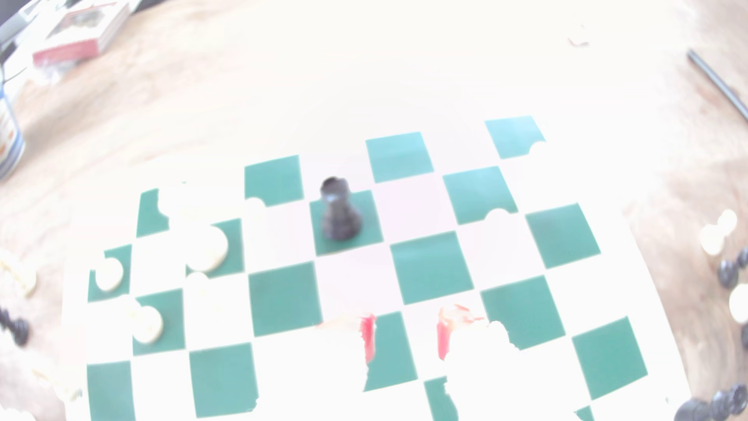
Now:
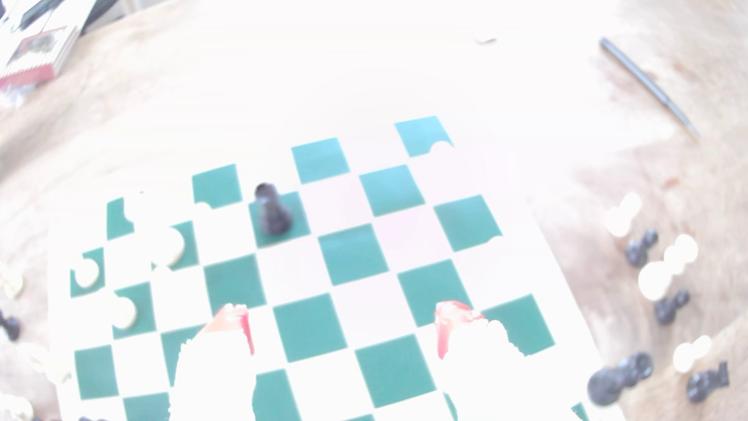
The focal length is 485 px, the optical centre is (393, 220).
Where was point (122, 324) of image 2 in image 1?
[144, 338]
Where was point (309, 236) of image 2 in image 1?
[380, 244]
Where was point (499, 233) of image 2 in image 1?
[597, 248]
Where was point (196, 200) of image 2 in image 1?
[248, 195]
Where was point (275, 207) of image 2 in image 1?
[343, 207]
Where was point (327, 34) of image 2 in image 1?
[400, 22]
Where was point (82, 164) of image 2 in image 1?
[116, 149]
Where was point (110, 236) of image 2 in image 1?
[140, 233]
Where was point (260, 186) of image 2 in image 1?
[328, 181]
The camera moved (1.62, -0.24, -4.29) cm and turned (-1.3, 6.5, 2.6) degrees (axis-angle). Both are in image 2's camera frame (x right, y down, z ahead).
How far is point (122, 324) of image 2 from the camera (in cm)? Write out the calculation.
Match in image 1: (144, 338)
Lens distortion: too large to triangulate
Depth ≈ 24.2 cm
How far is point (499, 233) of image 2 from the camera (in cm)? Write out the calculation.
Match in image 1: (597, 248)
Lens distortion: too large to triangulate
Depth ≈ 29.4 cm
